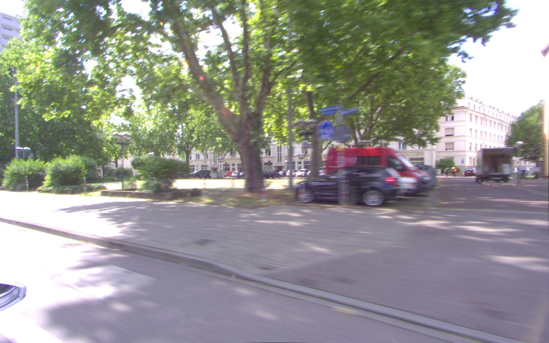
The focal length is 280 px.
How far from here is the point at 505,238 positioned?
220 inches

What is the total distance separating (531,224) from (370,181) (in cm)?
424

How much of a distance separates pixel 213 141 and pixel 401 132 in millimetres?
28430

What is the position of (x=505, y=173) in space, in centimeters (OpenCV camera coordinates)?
(2013, -24, 2452)

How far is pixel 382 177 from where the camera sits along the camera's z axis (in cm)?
962

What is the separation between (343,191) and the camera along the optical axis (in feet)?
30.9

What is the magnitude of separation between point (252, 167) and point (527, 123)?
122ft

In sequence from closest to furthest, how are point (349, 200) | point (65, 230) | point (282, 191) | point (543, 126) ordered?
1. point (65, 230)
2. point (349, 200)
3. point (282, 191)
4. point (543, 126)

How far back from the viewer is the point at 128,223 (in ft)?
26.5

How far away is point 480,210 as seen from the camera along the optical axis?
354 inches

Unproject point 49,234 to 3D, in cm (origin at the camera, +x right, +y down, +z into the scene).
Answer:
(-601, 149, 749)

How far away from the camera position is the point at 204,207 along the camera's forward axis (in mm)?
10370

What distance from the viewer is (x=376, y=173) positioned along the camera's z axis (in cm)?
978

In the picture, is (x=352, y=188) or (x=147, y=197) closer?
(x=352, y=188)

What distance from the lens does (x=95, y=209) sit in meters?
10.8

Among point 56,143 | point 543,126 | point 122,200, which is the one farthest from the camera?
point 56,143

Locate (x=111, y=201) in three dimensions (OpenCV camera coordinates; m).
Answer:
(-7.72, 1.11, 13.21)

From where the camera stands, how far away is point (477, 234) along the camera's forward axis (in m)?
5.94

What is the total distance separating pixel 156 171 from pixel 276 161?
5753 cm

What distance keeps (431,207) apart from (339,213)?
4132 millimetres

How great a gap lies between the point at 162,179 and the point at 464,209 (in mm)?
12329

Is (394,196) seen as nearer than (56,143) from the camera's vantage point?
Yes

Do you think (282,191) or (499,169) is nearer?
(282,191)
